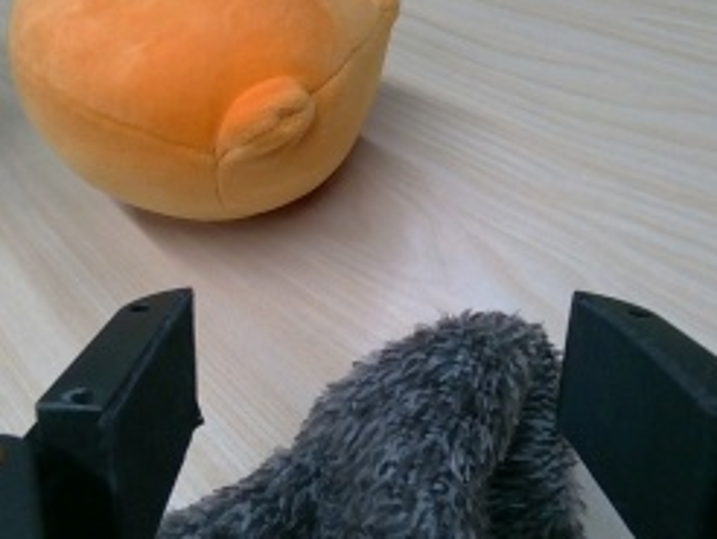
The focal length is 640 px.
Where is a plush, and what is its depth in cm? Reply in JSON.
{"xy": [199, 42], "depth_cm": 19.8}
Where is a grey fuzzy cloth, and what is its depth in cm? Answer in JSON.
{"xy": [397, 528], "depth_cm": 10.0}
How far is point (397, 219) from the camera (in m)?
0.250
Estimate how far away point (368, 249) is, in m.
0.243
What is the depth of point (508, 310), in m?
0.212
